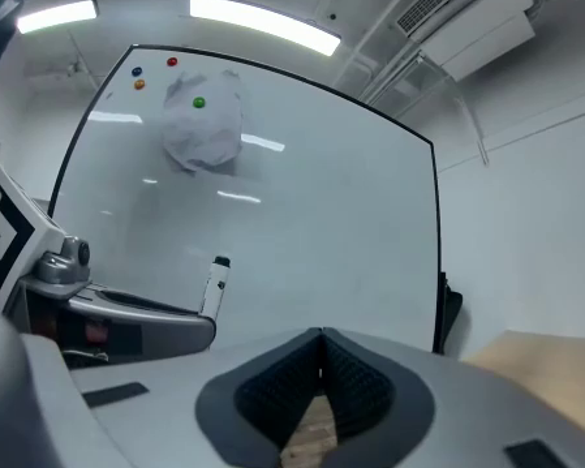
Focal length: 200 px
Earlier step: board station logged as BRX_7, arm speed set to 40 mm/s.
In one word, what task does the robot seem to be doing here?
Whiteboarding
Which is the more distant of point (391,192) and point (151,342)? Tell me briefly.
Looks like point (391,192).
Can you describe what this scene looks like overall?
A large whiteboard with a dark frame fills most of the view, with a crumpled white sheet and a few colourful round magnets near its upper left. In front of it, a grey robotic arm or gripper holds a white marker with a dark cap. Bright ceiling lights shine overhead and reflect off the board.
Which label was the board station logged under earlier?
BRX_7
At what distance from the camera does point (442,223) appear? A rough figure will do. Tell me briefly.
It's 148cm away.
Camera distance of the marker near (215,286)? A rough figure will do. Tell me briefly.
16cm, roughly.
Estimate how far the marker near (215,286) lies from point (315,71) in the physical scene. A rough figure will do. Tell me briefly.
Close to 248cm.
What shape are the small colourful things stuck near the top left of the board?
Round
